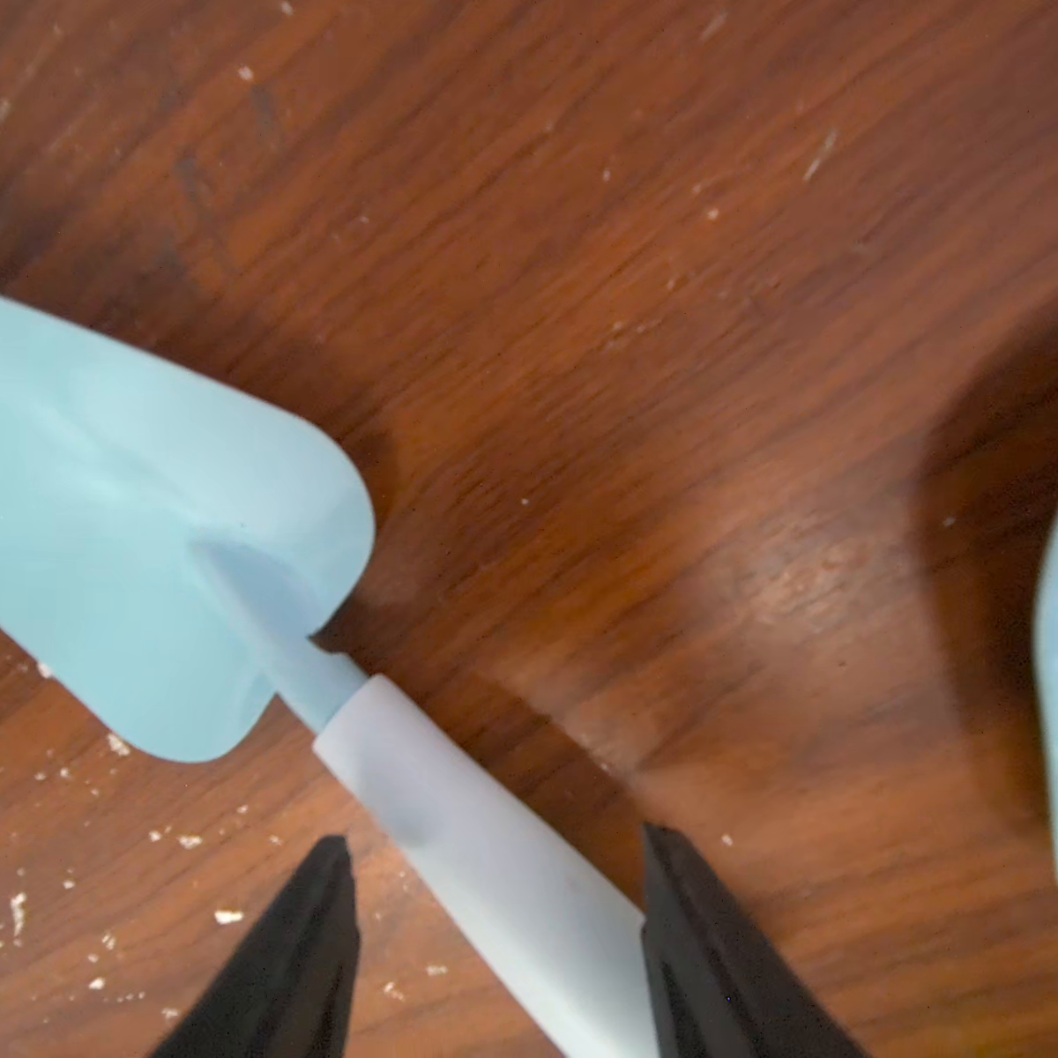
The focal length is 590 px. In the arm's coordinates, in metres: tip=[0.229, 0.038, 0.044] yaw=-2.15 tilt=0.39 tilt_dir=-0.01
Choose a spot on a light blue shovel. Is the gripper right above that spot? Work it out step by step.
Light blue shovel: at (65, 495)
Spot straight below the gripper: (504, 821)
Offset right in the image: about -0.090 m
Offset up in the image: about 0.053 m
Image right, in the arm's axes = (cos(yaw), sin(yaw)) = (cos(-2.15), sin(-2.15)) = (-0.547, -0.837)
Image up, in the arm's axes = (-sin(yaw), cos(yaw)) = (0.837, -0.547)
Move = offset right * image right + offset up * image up = -0.090 * (-0.547, -0.837) + 0.053 * (0.837, -0.547) = (0.094, 0.046) m
New position = tip + move = (0.229, 0.038) + (0.094, 0.046) = (0.323, 0.084) m
Length of the move = sqrt(0.094^2 + 0.046^2) = 0.105 m
Lined up (within 0.02 m)? 0.105 >= 0.02, so no
